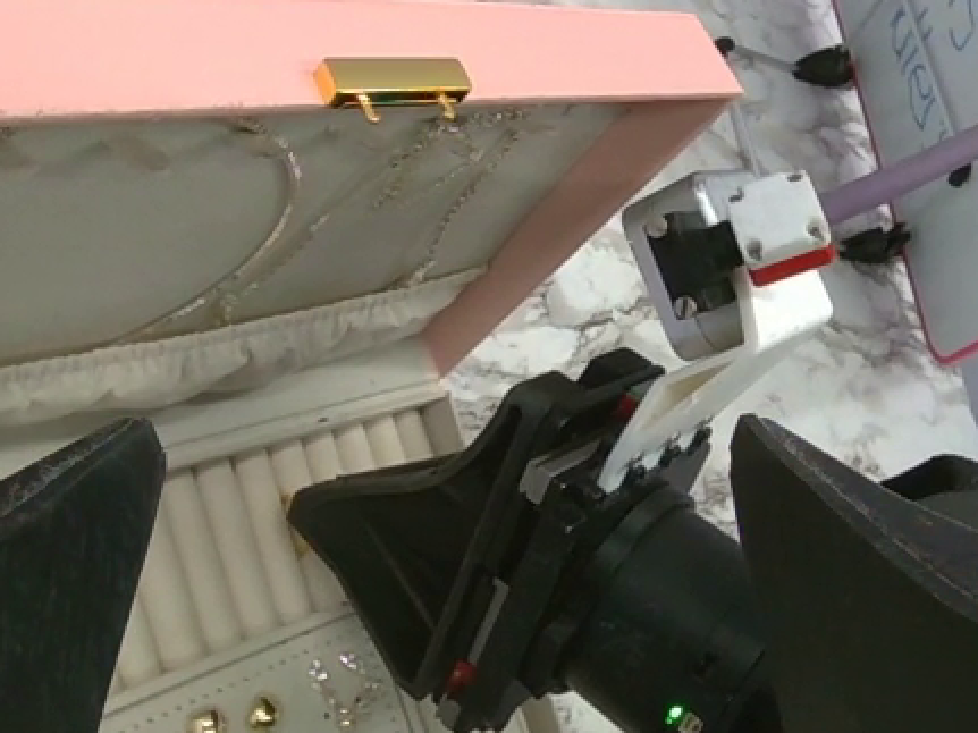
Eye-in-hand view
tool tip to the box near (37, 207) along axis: 0.062 m
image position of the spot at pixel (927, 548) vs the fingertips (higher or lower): Lower
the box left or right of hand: Left
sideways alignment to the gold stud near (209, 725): 0.077 m to the left
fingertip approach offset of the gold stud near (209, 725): 0.014 m
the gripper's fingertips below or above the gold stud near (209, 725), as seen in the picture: Above
